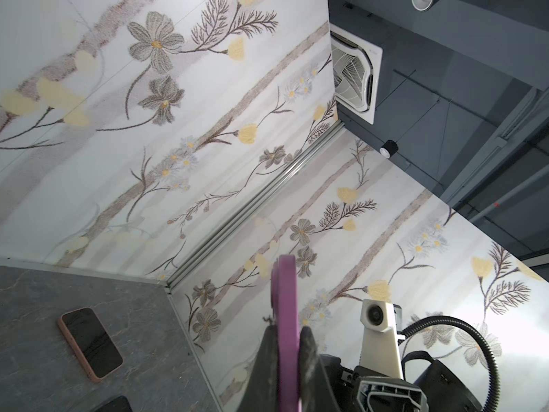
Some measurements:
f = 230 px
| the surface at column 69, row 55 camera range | 40.0 centimetres. |
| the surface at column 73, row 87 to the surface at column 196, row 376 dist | 72.4 centimetres. |
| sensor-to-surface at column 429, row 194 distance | 78.7 centimetres. |
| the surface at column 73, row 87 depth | 42.9 centimetres. |
